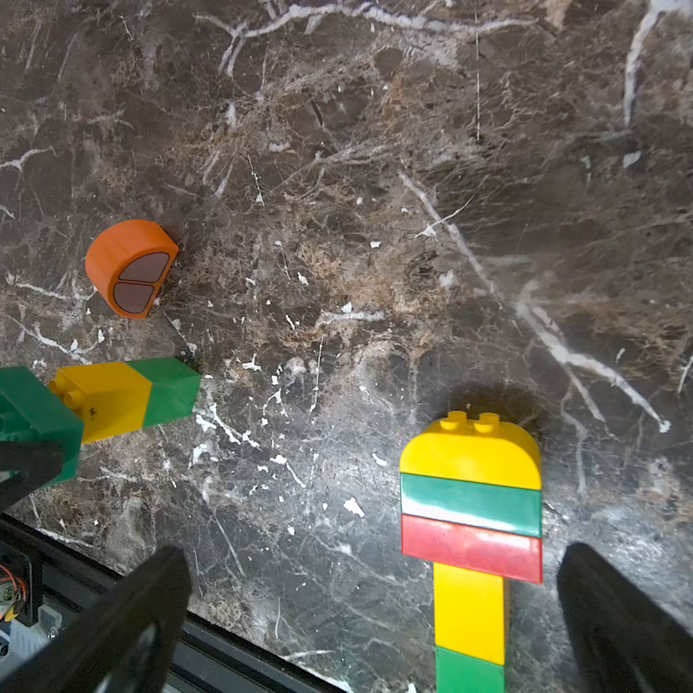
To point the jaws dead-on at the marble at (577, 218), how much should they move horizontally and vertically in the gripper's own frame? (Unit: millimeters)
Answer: right 93 and up 56
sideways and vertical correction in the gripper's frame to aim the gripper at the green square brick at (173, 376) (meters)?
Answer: left 0.140 and down 0.050
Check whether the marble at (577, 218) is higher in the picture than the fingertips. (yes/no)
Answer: Yes
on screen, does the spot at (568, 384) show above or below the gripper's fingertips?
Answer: Above
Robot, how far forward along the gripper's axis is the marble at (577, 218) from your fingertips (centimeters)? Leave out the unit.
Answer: 12.4
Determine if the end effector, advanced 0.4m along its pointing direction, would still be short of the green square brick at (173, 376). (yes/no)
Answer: No
